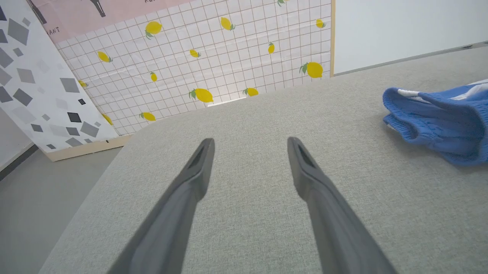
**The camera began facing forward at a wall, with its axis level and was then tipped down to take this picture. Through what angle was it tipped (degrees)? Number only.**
38

